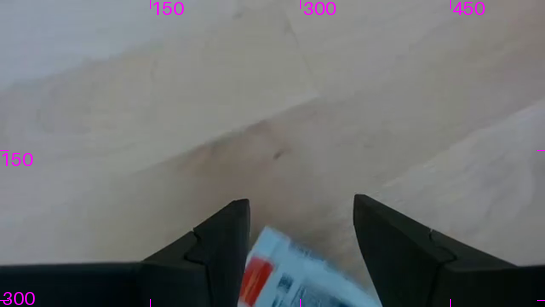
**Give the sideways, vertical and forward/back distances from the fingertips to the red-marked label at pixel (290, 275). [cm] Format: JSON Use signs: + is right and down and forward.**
{"right_cm": -0.4, "down_cm": 2.6, "forward_cm": -1.1}

